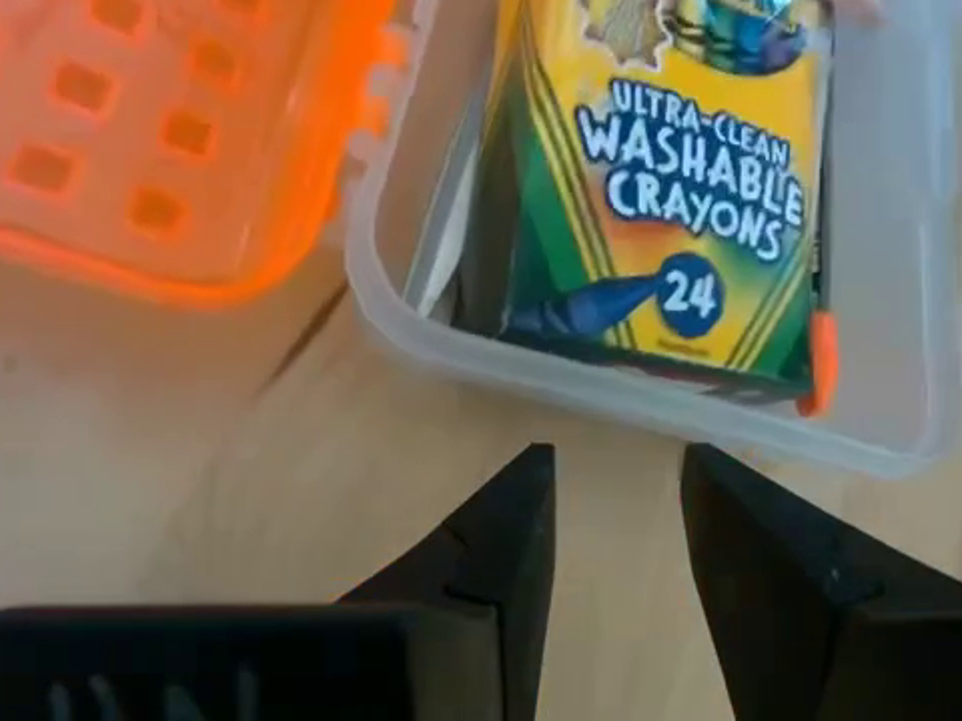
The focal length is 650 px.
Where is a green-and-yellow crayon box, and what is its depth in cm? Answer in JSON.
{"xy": [640, 251], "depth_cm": 11.9}
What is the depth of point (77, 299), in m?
0.112
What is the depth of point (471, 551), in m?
0.068
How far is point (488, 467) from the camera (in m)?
0.137
